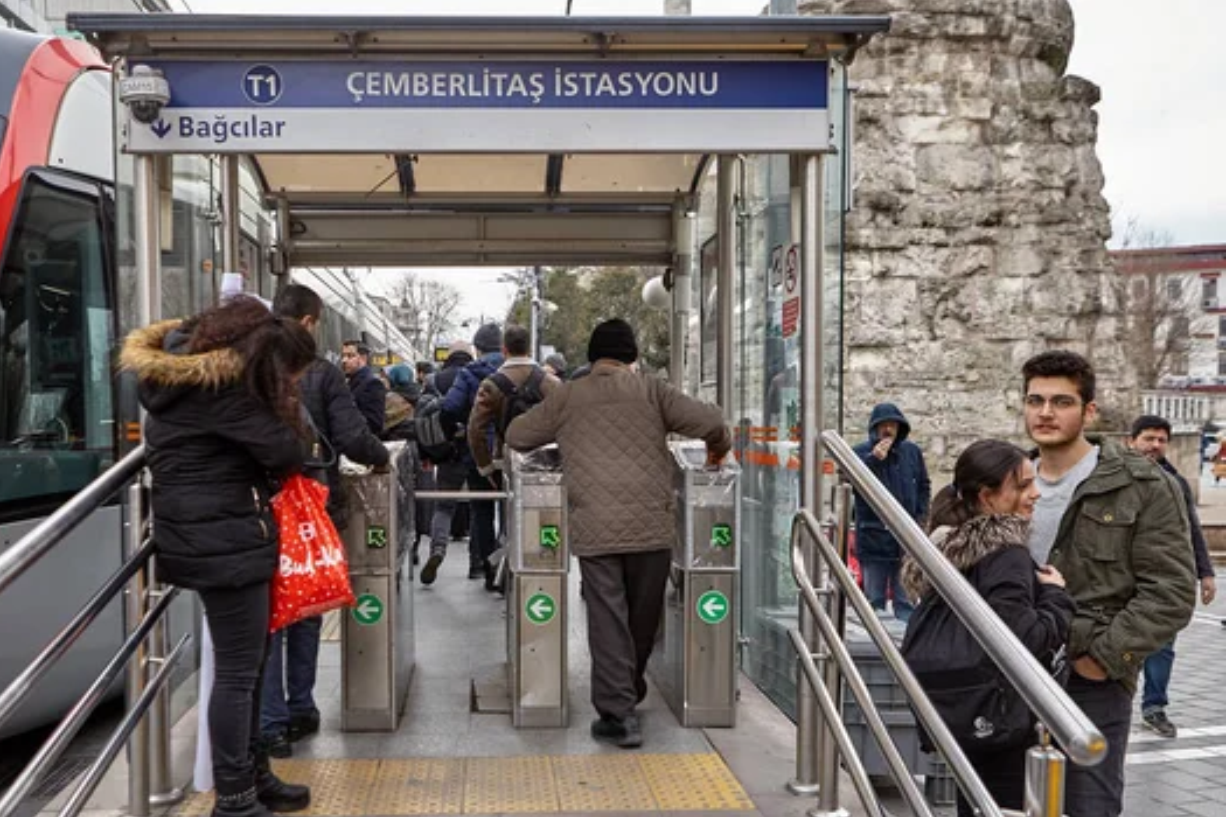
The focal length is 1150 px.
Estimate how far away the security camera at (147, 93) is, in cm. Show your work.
Edges: (145, 63), (145, 124)
Physical span ≈ 20.7 cm
Apparent span = 124 - 63 = 61 px
Distance = focal length * physical span / apparent span = 1150 * 20.7 / 61 = 390.2 cm
